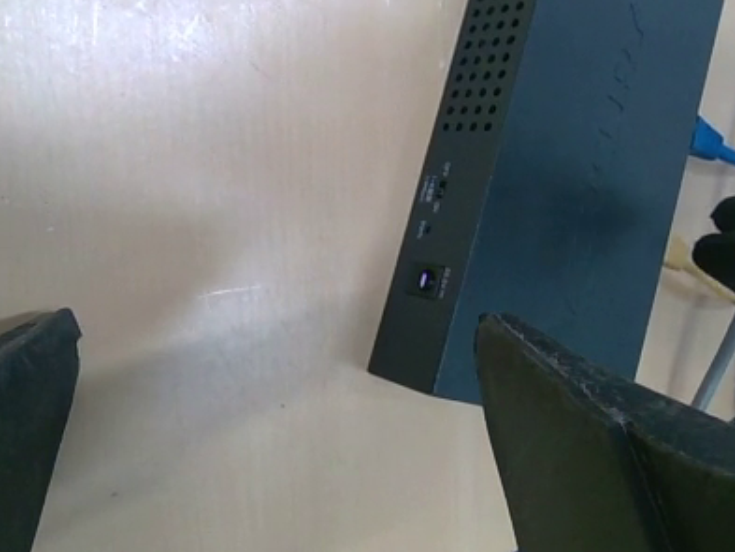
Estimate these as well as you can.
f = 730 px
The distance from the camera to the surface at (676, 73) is 251 mm.
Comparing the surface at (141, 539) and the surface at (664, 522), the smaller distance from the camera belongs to the surface at (664, 522).
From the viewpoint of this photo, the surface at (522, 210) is 205 mm away.
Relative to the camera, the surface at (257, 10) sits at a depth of 167 mm.
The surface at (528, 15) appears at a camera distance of 197 mm.
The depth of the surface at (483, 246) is 195 mm.
